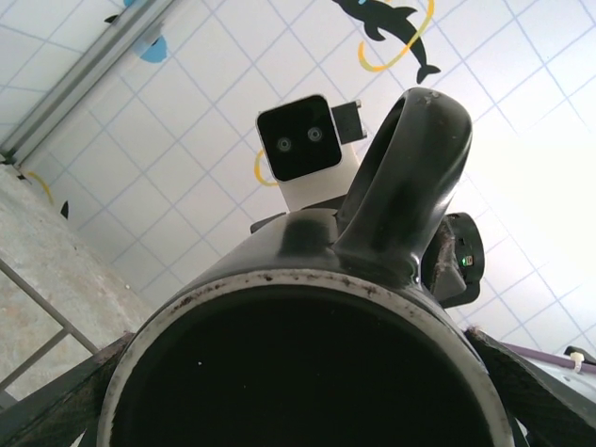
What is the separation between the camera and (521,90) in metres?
0.565

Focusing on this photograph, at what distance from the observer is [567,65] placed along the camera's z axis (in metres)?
0.555

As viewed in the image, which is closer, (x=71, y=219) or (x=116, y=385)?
(x=116, y=385)

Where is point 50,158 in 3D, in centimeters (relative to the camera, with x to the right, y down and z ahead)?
(-40.7, -10.7, 59.8)

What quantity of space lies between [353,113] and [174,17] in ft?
1.527

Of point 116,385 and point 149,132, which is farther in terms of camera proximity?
point 149,132

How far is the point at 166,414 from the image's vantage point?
0.082 m

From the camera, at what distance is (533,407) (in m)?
0.065

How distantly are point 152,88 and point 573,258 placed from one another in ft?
2.482

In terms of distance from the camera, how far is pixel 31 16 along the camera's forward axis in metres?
0.409

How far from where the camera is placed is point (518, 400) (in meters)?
0.069

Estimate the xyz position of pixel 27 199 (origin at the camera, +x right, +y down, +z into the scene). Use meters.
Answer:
(-0.383, -0.033, 0.516)

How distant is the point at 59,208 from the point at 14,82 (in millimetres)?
217

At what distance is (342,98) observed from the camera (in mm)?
571

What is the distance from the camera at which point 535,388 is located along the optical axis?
0.065 m

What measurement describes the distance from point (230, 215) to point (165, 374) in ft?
1.801

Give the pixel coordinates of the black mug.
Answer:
(312,375)
